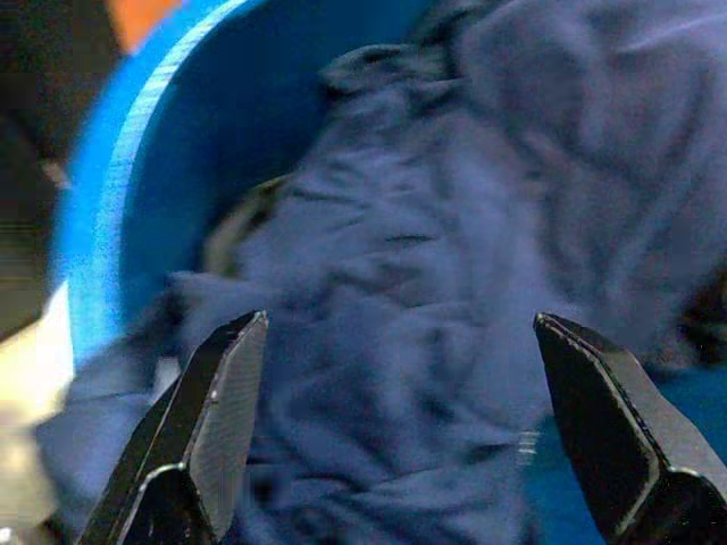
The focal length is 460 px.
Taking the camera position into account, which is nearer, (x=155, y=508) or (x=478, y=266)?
(x=155, y=508)

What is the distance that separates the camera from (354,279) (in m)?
0.196

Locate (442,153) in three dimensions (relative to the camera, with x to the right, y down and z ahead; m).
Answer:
(0.041, -0.057, 0.238)

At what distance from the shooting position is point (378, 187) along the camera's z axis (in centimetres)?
23.2

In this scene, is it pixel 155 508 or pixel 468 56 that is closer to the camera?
pixel 155 508

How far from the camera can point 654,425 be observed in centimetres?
7.1

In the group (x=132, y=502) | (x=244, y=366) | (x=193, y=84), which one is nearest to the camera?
(x=132, y=502)

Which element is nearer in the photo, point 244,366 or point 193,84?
point 244,366

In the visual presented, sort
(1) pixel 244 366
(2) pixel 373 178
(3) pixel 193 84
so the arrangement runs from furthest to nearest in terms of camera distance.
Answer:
(2) pixel 373 178 → (3) pixel 193 84 → (1) pixel 244 366

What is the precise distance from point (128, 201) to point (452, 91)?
0.566ft

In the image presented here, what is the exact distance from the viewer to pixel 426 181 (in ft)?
0.764

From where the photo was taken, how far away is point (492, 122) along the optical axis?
0.237m

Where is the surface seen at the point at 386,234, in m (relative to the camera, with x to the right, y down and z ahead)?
(0.011, -0.014, 0.212)

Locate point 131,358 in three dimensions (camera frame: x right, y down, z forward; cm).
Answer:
(-6.4, 2.6, 12.6)

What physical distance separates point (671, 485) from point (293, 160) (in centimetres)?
22.4

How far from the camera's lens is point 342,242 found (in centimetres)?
21.1

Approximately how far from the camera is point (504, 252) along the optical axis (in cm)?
20.9

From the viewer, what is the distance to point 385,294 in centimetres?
19.3

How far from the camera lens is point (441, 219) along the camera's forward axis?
0.714 feet

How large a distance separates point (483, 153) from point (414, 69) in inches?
2.43

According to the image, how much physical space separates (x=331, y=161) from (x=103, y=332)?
15.3 cm

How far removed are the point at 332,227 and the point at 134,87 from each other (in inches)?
3.89

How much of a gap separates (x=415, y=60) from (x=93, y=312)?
0.204 m
